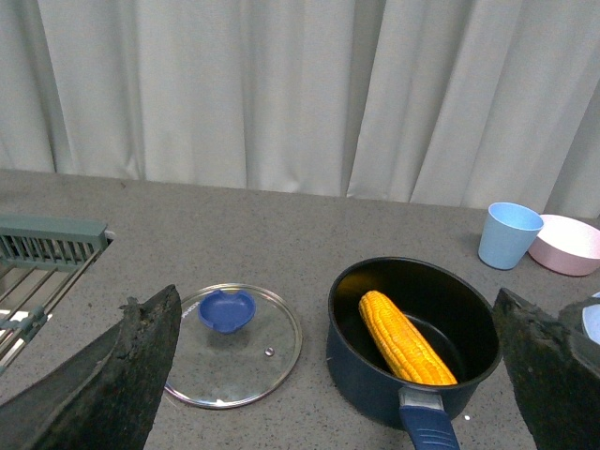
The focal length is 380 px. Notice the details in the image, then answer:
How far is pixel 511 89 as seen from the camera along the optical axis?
2.018 feet

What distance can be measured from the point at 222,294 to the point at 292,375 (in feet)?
0.378

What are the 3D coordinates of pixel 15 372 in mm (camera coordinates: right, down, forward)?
(-293, 146, 383)

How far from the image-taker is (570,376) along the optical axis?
0.241ft

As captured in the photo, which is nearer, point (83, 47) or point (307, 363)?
point (307, 363)

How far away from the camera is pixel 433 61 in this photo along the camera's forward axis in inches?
23.73

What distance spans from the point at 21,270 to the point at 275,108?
20.02 inches

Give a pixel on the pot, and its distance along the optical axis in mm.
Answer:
(375, 395), 333 mm

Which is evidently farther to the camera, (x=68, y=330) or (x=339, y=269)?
(x=339, y=269)

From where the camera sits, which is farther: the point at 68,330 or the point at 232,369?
the point at 68,330

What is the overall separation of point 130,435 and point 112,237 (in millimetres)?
591

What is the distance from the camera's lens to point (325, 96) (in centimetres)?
62.4

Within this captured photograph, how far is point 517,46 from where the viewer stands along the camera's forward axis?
583mm

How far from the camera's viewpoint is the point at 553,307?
0.515 m

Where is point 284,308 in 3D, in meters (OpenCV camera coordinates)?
(-0.019, 0.098, 0.472)

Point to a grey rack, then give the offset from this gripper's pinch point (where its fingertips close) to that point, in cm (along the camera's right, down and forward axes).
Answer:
(47, 245), offset (-42.7, 0.5, 51.0)

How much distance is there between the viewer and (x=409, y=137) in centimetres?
67.4

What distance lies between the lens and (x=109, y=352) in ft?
0.233

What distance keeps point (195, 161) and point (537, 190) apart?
66.2 cm
